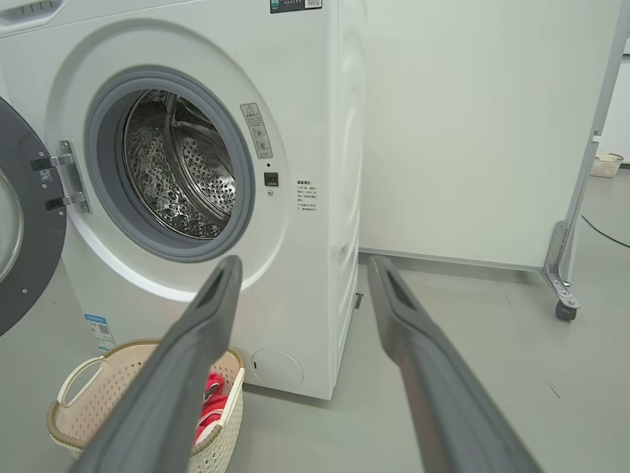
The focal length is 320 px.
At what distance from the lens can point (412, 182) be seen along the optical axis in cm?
100.9

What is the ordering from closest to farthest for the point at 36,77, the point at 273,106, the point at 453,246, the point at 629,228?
the point at 273,106 → the point at 36,77 → the point at 453,246 → the point at 629,228

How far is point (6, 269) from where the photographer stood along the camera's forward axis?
467 mm

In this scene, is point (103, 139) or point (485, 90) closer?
point (103, 139)

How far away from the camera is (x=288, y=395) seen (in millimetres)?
671

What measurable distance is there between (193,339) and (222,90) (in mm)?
466

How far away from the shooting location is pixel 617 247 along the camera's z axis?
135.5cm

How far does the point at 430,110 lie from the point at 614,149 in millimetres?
2717

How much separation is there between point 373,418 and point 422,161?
2.311 feet

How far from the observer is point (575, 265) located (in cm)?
121.8

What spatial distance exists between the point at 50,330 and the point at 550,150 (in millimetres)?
1462

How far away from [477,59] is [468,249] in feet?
1.734

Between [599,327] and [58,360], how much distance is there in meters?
1.421

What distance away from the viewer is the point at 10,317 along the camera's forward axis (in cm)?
47.8

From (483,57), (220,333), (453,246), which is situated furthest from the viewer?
(453,246)

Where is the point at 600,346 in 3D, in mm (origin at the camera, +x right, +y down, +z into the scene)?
(713, 275, 818)

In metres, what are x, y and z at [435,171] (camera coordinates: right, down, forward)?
(0.347, -0.189, 0.983)

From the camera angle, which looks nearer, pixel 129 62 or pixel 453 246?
pixel 129 62

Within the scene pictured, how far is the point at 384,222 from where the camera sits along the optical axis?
1.077m

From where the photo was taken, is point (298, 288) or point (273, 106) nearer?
point (273, 106)

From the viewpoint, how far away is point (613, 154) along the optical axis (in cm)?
249.2

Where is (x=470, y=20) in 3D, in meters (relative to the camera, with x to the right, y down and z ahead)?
(0.371, -0.519, 0.825)

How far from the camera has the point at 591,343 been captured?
827mm
